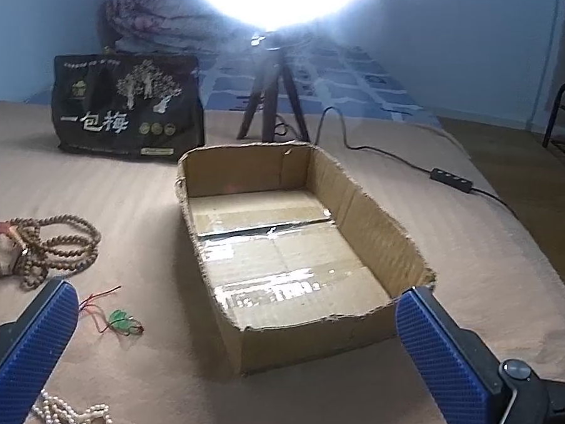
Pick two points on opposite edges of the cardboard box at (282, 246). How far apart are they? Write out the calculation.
True span ≈ 18.4 cm
Edge pixels: (201, 272), (387, 213)
Span in pixels = √((387 - 201)² + (272 - 213)²) = 195 px
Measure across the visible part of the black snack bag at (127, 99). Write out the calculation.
True span ≈ 14.9 cm
Edge pixels: (126, 156), (129, 54)
Span in pixels = √((129 - 126)² + (156 - 54)²) = 102 px
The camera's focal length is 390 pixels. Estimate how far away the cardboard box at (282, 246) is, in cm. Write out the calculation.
Depth = focal length × true span / span in pixels = 390 × 18.4 / 195 = 36.8 cm
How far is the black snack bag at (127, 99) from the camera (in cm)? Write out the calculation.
Depth = focal length × true span / span in pixels = 390 × 14.9 / 102 = 57.0 cm
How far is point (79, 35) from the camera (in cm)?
110.1
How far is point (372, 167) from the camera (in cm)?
56.2
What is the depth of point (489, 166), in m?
1.353
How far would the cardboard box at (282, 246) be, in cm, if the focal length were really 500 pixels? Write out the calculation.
Depth = focal length × true span / span in pixels = 500 × 18.4 / 195 = 47.2 cm
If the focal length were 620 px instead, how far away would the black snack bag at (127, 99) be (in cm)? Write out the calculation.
Depth = focal length × true span / span in pixels = 620 × 14.9 / 102 = 90.6 cm
